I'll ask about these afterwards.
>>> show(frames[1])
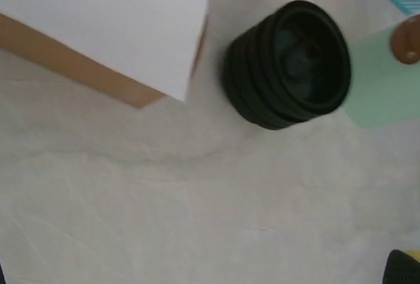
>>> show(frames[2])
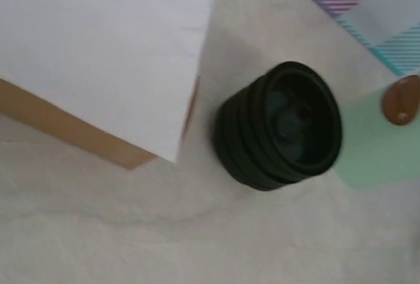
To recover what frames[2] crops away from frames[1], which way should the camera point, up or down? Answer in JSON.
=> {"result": "down"}
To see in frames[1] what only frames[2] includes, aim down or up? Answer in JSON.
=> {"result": "up"}
